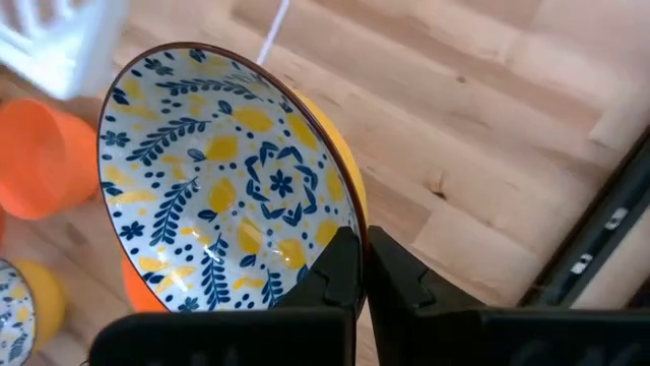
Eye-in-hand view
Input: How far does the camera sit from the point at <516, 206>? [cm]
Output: About 25.1 cm.
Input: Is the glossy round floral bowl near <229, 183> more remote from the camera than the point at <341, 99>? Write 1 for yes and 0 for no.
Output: 0
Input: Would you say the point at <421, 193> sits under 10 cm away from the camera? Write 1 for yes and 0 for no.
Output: 0
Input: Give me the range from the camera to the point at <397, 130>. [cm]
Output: About 27.4 cm.
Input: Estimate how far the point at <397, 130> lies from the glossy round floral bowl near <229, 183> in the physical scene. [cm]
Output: About 16.1 cm.
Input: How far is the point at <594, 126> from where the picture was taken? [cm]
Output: About 23.6 cm.
